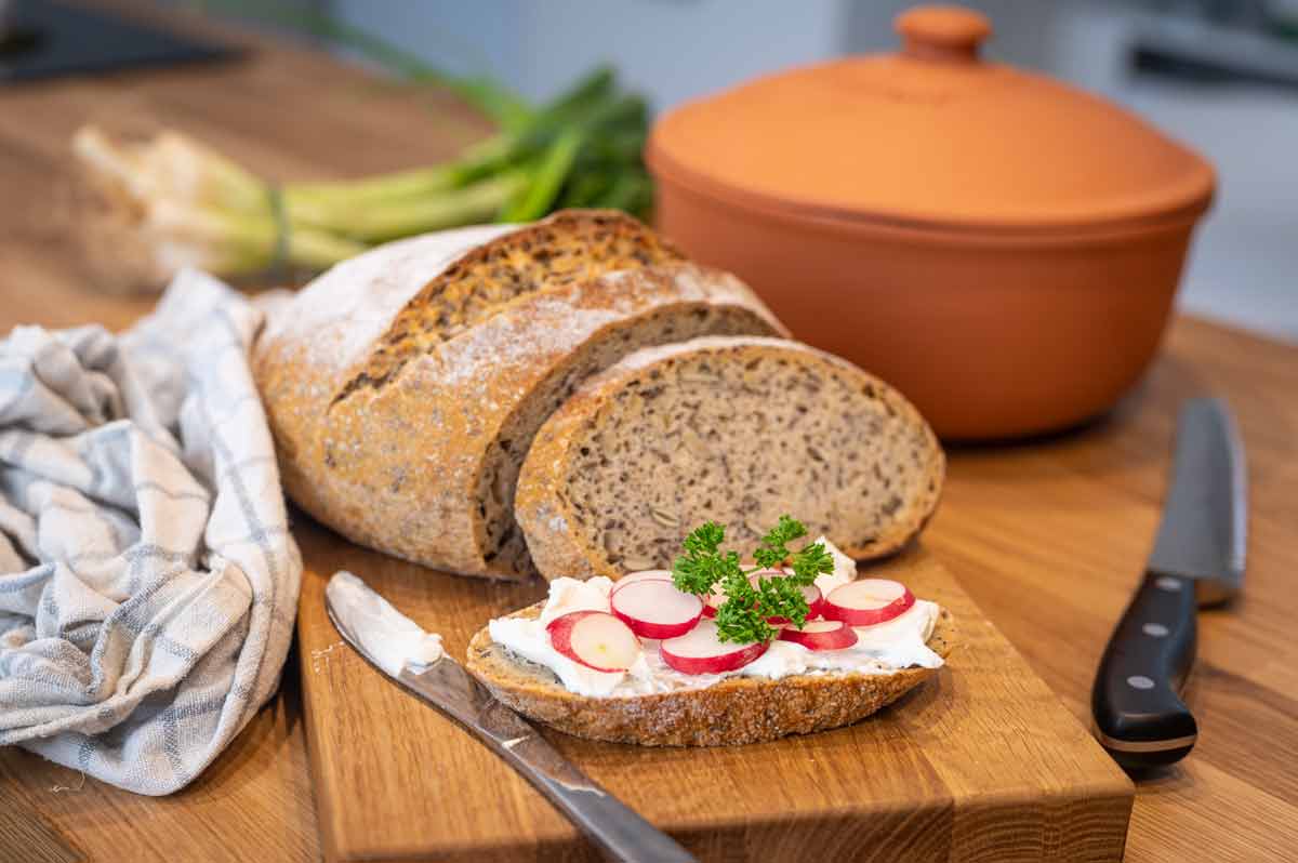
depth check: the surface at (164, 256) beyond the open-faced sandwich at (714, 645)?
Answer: Yes.
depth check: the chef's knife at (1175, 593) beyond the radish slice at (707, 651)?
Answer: Yes.
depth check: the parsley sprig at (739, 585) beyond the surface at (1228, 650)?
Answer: No.
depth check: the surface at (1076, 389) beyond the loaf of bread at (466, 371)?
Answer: Yes.
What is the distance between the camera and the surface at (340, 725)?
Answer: 61.4 centimetres.
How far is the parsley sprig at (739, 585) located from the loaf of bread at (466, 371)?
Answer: 13.0 centimetres.
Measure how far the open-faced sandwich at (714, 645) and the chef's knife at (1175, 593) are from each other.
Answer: 17.9 centimetres.
